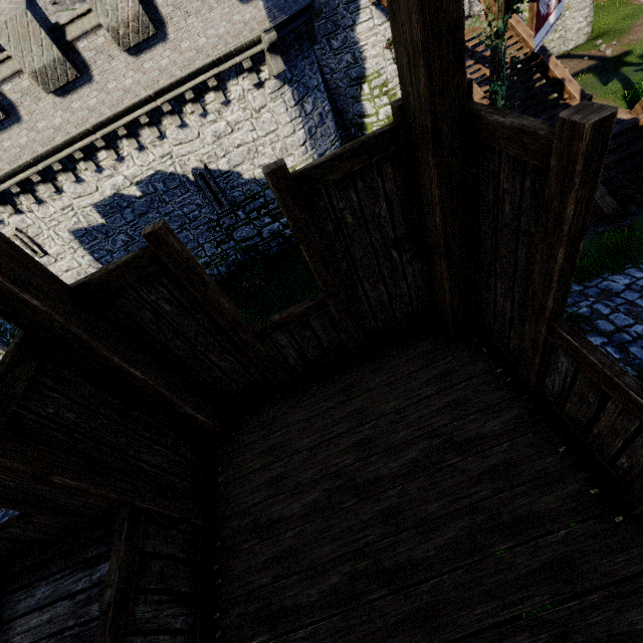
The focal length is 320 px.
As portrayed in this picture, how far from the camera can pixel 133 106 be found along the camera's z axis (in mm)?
12016

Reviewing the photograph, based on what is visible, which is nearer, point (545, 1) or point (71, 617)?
point (71, 617)

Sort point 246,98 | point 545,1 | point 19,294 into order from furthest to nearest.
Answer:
point 246,98
point 545,1
point 19,294

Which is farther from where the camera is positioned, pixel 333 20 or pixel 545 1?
pixel 333 20

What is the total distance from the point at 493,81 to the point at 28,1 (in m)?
14.4

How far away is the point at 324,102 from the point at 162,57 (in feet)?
23.1

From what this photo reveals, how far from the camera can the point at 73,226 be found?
1465cm

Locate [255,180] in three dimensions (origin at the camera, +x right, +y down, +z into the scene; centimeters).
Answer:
(-312, -669, 1523)

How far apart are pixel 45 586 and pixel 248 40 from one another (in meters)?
15.5

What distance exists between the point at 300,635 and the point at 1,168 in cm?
1760

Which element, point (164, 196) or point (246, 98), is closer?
point (246, 98)

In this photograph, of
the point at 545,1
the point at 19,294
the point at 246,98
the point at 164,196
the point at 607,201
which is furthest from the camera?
the point at 164,196

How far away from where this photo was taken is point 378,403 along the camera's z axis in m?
3.21

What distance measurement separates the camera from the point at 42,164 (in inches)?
494

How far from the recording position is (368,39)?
16047mm

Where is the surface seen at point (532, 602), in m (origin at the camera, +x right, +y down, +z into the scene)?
(1.31, 1.74, 2.00)

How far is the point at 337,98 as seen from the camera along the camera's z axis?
18.9 metres

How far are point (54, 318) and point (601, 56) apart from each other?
26.9m

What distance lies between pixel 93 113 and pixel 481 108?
1512cm

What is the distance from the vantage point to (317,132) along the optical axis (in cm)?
1526

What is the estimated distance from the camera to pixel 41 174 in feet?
42.7

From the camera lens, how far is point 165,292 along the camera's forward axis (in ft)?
8.49

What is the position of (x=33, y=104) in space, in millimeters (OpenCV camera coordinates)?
(-10135, -7624, 11320)
